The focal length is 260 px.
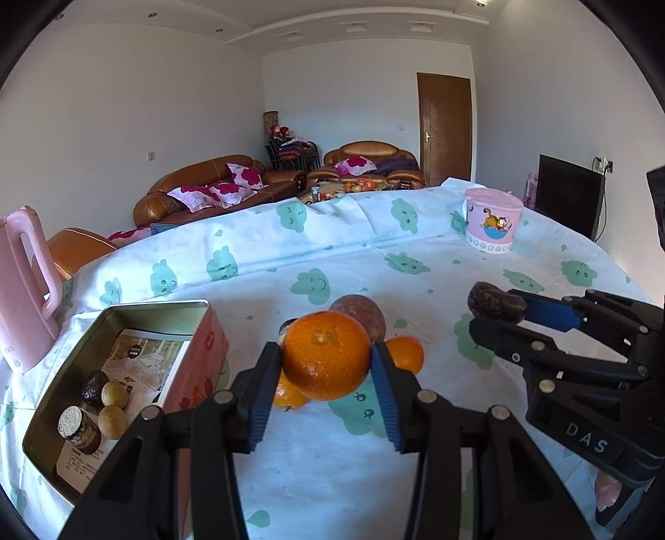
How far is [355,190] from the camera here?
71.62 inches

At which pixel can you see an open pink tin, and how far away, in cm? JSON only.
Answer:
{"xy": [199, 357], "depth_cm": 16.3}

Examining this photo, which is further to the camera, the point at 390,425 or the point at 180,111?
the point at 180,111

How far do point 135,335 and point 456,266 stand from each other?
40.1 cm

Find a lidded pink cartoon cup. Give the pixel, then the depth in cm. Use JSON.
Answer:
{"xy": [492, 224], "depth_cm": 30.8}

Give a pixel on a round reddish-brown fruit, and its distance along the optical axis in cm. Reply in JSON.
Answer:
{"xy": [366, 315], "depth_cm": 17.8}

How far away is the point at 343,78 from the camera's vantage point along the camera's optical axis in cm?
308.6

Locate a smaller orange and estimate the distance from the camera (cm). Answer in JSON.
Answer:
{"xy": [405, 353], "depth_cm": 16.1}

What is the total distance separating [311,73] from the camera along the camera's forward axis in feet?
10.247

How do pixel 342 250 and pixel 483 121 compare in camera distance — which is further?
pixel 483 121

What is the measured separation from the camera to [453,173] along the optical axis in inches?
138.40

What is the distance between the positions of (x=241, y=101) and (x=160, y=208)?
2.423 metres

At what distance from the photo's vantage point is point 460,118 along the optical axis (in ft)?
9.813

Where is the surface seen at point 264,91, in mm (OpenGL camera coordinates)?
(-1066, 3380, -3422)

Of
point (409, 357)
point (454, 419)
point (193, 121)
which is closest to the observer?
point (454, 419)

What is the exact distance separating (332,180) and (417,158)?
5.445ft

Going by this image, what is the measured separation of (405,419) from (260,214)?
0.341 meters

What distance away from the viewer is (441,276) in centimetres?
28.6

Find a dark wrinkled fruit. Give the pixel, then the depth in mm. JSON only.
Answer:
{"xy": [494, 302], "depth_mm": 120}

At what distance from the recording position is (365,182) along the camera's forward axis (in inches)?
75.50

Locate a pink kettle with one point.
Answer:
(25, 290)

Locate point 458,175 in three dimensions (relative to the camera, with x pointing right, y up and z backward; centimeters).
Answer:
(219.3, 180.5, -350.8)

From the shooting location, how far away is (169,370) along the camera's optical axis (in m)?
0.189
